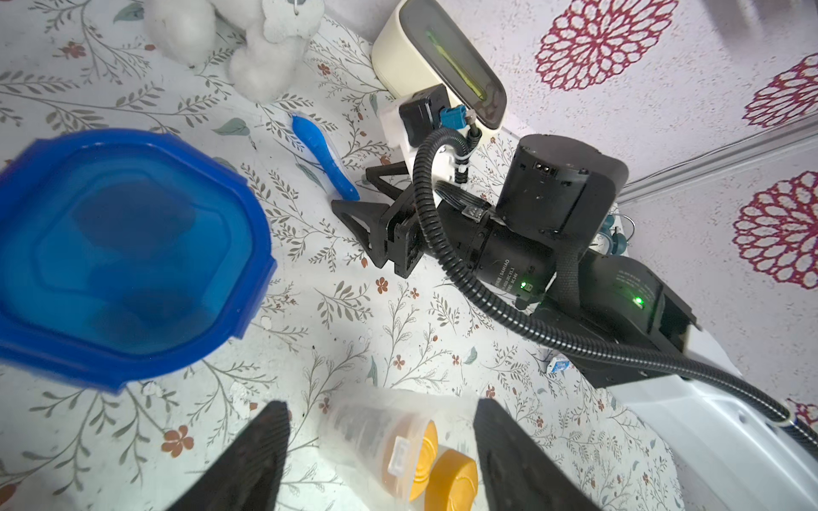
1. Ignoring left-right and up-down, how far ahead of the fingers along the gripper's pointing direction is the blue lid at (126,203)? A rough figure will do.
Looks like 46 mm.
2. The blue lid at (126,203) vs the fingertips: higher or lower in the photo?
In the photo, the blue lid at (126,203) appears higher than the fingertips.
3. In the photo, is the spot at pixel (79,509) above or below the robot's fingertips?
The spot at pixel (79,509) appears below the robot's fingertips in the photo.
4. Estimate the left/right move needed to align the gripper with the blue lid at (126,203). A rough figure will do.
103 mm to the left to line up with the blue lid at (126,203).
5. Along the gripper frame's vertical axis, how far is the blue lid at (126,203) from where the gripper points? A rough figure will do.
Roughly 54 mm up.
